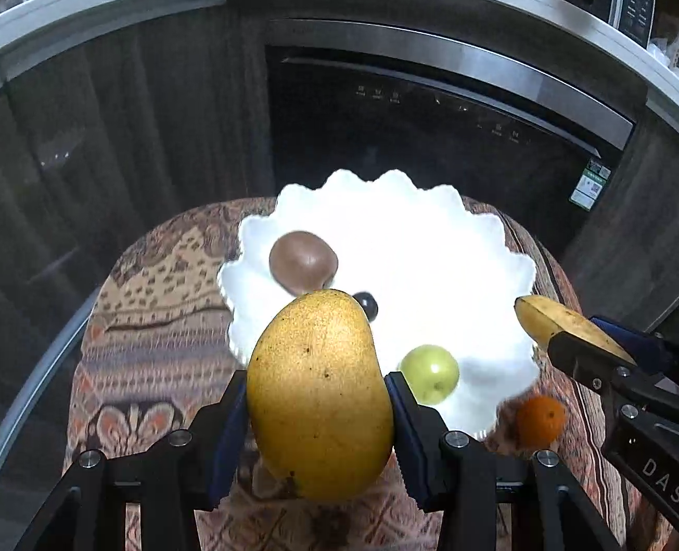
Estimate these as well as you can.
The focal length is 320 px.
Check whether the distance from the camera to pixel <213, 39> exceeds 170 millimeters. Yes or no? Answer: yes
Check whether the distance from the camera to pixel <80, 191> exceeds 690 millimeters. Yes or no? Answer: no
Check whether the distance from the camera to pixel <475, 530> exceeds 20 millimeters. Yes or no? Answer: yes
Check whether the distance from the camera to pixel <422, 207> exceeds 500 millimeters. Yes or no? Answer: no
Check whether the distance from the camera to pixel <296, 105> exceeds 800 millimeters. Yes or no? Answer: no
Check whether the distance from the camera to pixel <161, 170> exceeds 270 millimeters. Yes or no? Answer: yes
